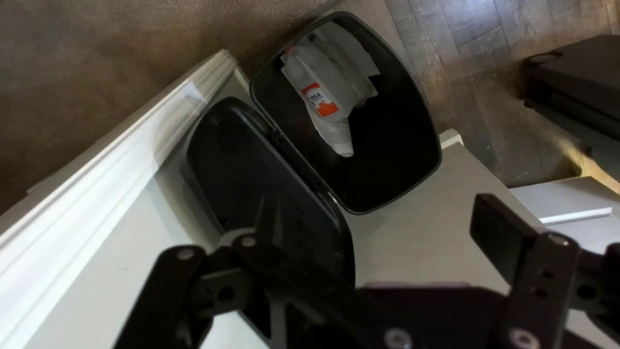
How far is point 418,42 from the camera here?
118.7 centimetres

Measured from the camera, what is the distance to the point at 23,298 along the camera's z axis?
26.6cm

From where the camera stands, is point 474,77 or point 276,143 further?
point 474,77

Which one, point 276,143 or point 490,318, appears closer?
point 490,318

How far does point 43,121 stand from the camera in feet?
4.096

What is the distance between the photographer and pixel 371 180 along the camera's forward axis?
87.7cm

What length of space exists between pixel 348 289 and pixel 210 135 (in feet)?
1.710

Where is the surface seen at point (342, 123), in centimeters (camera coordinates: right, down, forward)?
(9.2, -15.5, 106.6)

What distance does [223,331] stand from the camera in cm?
48.0

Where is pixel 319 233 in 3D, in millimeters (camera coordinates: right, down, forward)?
(15, 120, 727)

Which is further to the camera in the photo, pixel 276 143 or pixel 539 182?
pixel 539 182

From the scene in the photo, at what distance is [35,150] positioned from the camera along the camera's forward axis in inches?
51.08

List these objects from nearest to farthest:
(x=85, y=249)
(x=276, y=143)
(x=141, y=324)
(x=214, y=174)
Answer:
(x=141, y=324)
(x=85, y=249)
(x=214, y=174)
(x=276, y=143)

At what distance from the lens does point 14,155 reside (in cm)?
130.2

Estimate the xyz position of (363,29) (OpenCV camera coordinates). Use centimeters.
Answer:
(9.0, -25.5, 62.2)

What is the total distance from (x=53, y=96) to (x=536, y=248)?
1.479 metres

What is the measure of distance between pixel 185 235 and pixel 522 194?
54.37 inches

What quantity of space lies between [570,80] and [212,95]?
0.968 metres

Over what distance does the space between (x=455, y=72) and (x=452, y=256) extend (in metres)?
0.690

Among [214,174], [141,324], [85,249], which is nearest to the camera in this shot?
[141,324]

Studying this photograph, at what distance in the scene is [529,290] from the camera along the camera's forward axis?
0.086 metres

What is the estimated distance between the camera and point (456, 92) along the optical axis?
1272 millimetres

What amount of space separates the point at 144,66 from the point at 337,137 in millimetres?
692
